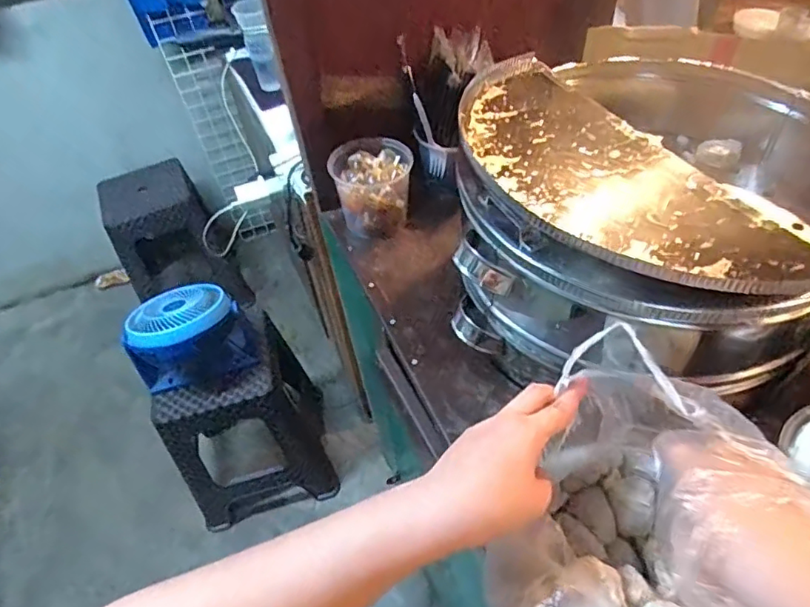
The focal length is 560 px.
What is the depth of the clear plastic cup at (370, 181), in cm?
80.6
